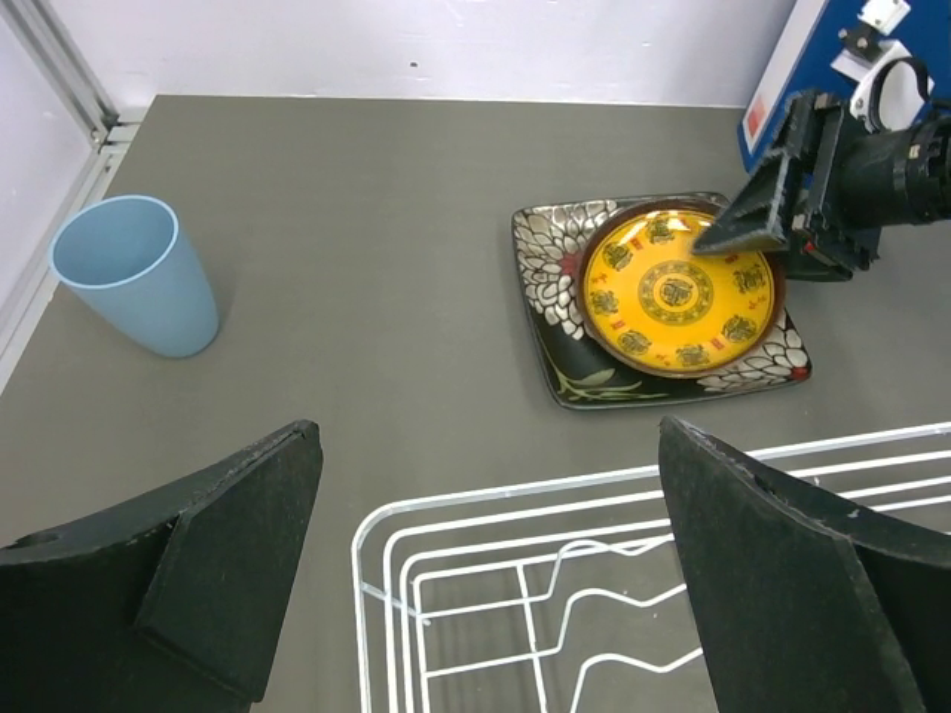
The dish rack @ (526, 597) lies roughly 24.0 cm from the fingertips.
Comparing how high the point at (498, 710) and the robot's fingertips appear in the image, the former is lower.
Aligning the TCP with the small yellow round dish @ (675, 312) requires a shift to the right.
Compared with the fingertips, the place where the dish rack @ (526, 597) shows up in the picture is lower.
